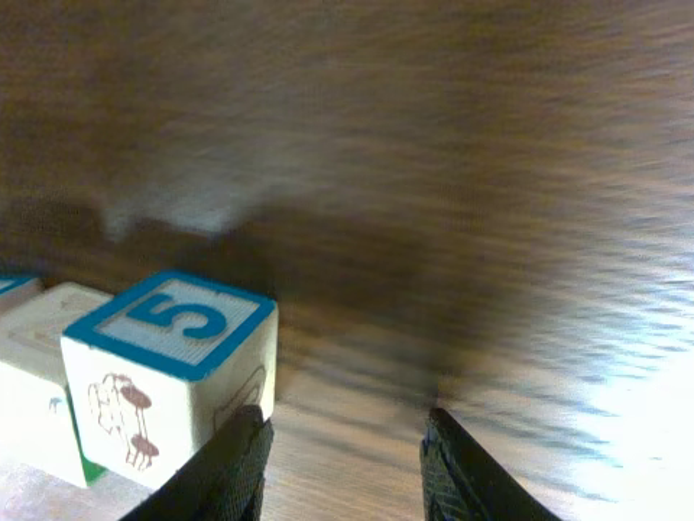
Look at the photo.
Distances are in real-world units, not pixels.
- distance between the spot at (317, 433) and the spot at (454, 478): 49mm
- distance from the spot at (117, 172) to the spot at (180, 375): 52mm
- 3D dist the spot at (407, 96) to the spot at (262, 379): 64mm
- more distant of the spot at (317, 433) / the spot at (180, 375): The spot at (317, 433)
